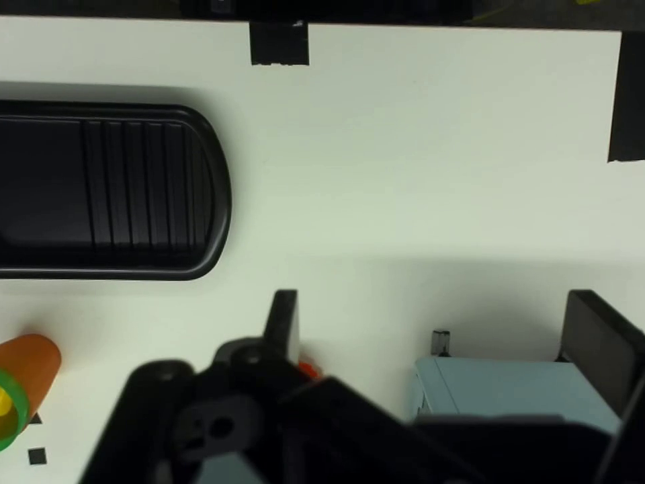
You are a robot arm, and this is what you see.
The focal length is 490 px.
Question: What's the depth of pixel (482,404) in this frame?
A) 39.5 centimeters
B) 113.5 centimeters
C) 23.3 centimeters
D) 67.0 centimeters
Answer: A

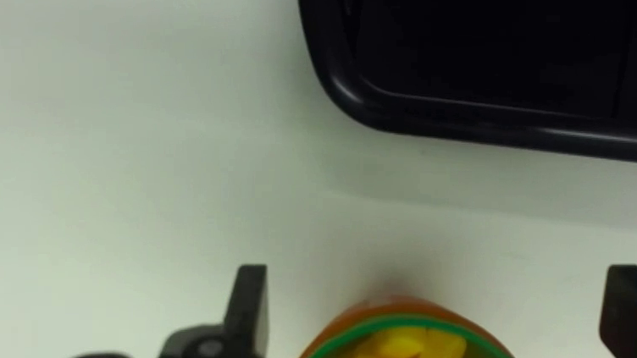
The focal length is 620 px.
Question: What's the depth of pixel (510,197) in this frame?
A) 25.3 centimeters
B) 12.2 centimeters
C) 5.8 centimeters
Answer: A

